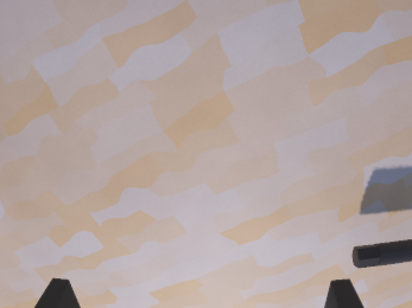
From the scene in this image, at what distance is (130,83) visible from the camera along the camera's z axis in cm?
12.3

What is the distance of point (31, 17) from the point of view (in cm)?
11.3

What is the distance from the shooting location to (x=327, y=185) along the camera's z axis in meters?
0.14

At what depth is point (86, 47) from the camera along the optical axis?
4.62 inches

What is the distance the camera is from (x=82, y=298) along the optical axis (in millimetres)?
179

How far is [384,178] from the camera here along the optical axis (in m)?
0.13

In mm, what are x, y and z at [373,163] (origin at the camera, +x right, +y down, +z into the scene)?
(66, 4, 131)

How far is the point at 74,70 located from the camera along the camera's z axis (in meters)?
0.12

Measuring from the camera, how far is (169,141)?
5.20 inches

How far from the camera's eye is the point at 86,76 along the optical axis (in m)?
0.12
